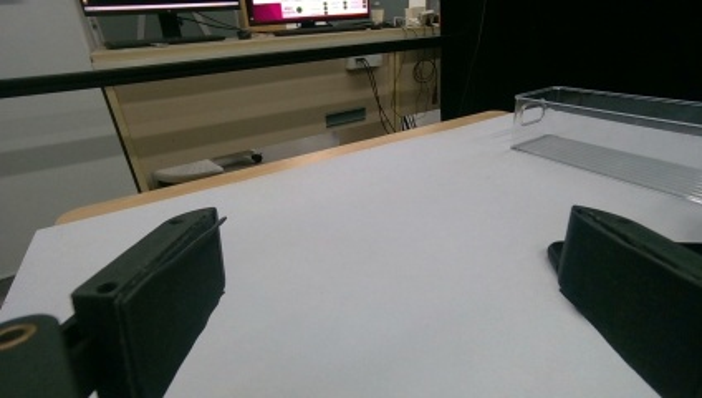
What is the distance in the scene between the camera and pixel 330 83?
62.80 inches

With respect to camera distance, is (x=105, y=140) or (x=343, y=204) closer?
(x=343, y=204)

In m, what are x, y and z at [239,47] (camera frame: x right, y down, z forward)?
(-0.430, -0.578, 1.364)

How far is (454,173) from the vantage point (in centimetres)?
44.2

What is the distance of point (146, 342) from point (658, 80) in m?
1.333

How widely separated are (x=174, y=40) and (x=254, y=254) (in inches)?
59.65

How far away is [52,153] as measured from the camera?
1163 mm

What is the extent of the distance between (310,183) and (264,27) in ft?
5.168

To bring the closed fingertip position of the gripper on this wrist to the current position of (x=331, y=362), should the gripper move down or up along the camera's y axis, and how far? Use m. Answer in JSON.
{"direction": "down", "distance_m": 0.087}

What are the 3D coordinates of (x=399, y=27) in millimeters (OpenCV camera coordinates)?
(242, -873, 1822)

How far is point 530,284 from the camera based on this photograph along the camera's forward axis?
0.840ft

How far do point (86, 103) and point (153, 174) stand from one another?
321 millimetres

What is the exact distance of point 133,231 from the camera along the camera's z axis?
358mm

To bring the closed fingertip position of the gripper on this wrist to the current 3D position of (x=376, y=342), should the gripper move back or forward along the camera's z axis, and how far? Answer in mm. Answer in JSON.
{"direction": "forward", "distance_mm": 105}

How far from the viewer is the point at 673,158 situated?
355mm

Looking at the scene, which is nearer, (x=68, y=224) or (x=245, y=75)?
(x=68, y=224)

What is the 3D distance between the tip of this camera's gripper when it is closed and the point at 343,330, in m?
0.138

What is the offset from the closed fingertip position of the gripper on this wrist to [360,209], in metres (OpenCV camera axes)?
(-0.001, 0.003, 0.258)

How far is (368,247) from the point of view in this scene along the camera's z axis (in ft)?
1.015

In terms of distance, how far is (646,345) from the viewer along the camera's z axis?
7.0 centimetres

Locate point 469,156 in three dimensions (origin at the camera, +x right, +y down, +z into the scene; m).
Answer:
(0.159, -0.058, 0.488)

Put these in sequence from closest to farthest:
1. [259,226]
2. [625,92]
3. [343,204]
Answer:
[259,226] < [343,204] < [625,92]

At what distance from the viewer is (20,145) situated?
1114mm

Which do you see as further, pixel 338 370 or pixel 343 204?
pixel 343 204

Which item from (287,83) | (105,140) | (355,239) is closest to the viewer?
(355,239)

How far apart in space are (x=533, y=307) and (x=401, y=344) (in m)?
0.093

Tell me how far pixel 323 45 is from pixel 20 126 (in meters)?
1.062
